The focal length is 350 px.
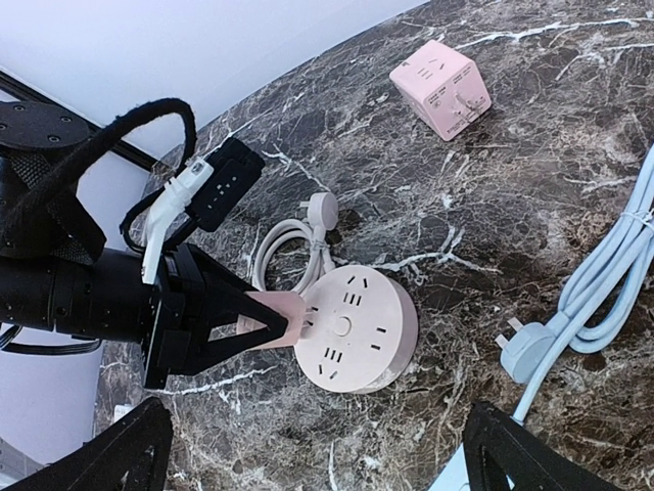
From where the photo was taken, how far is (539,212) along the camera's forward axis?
0.223m

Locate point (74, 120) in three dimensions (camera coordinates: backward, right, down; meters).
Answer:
(-0.137, -0.121, -0.062)

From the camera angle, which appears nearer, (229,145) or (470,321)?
(229,145)

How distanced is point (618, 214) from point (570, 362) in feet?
0.355

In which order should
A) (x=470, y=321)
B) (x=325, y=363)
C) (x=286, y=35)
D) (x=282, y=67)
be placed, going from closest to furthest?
(x=470, y=321), (x=325, y=363), (x=286, y=35), (x=282, y=67)

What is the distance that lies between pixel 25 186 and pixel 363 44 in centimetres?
46.0

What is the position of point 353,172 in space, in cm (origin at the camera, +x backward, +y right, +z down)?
(-35.7, 3.7, -7.7)

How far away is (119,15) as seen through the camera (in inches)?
17.84

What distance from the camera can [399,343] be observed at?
0.752ft

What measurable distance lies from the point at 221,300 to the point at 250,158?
8.3 cm

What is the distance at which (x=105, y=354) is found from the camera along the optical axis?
0.623 metres

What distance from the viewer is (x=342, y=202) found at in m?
0.350

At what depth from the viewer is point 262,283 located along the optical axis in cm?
36.7

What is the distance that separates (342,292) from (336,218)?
94mm

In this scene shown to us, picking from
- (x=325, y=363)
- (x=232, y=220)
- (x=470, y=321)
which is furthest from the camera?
(x=232, y=220)

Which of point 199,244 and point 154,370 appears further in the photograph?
point 199,244

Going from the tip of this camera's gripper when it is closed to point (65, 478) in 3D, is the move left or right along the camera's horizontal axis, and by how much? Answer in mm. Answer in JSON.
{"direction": "left", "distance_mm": 53}

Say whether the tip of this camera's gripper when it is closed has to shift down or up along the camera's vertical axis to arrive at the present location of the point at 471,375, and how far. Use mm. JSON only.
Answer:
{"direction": "down", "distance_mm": 37}

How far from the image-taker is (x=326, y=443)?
262mm

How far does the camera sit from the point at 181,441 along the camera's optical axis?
376 mm

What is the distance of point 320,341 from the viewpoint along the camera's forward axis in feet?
0.888

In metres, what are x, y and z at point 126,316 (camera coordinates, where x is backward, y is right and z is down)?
(-0.175, -0.108, 0.039)

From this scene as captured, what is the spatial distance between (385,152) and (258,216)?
18.1 cm

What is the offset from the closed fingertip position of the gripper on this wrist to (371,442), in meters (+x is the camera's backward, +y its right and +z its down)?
(-0.146, 0.041, 0.098)

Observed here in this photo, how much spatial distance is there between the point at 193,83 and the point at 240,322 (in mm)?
560

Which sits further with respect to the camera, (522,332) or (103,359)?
(103,359)

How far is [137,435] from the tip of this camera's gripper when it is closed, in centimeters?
5.1
